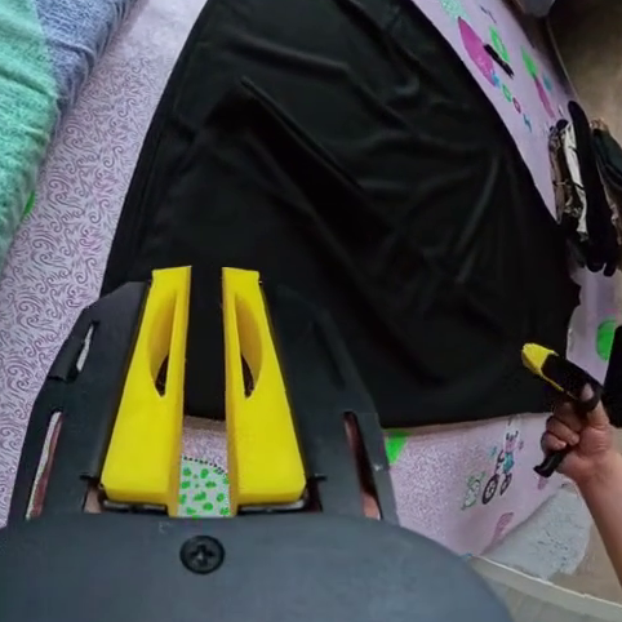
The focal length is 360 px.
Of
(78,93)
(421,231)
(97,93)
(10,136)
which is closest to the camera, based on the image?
(10,136)

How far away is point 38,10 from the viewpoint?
12.1cm

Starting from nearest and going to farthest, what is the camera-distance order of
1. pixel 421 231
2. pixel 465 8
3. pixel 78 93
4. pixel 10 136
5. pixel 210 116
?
pixel 10 136, pixel 78 93, pixel 210 116, pixel 421 231, pixel 465 8

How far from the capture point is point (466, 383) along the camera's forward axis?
0.48 meters

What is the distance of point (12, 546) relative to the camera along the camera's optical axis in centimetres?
3.8

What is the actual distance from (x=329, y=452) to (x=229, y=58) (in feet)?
1.04

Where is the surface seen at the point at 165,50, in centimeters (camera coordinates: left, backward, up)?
(10.6, -22.8, 20.9)

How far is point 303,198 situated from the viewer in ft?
0.98

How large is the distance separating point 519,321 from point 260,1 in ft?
2.04

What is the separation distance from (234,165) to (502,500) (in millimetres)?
770

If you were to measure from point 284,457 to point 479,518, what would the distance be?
2.264 ft

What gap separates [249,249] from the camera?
10.87 inches

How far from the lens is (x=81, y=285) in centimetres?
19.8

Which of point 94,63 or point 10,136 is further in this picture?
point 94,63

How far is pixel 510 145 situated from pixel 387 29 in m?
0.36

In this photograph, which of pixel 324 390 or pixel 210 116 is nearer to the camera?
pixel 324 390

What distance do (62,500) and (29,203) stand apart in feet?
0.67

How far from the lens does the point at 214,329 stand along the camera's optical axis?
0.26 m

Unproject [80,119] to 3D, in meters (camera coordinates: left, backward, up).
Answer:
(0.152, -0.191, 0.132)

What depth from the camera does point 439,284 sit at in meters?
0.44

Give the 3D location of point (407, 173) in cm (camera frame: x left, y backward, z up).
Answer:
(-11.9, -41.0, 15.7)

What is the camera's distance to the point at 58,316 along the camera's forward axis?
189 millimetres

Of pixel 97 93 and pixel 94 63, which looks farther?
pixel 97 93
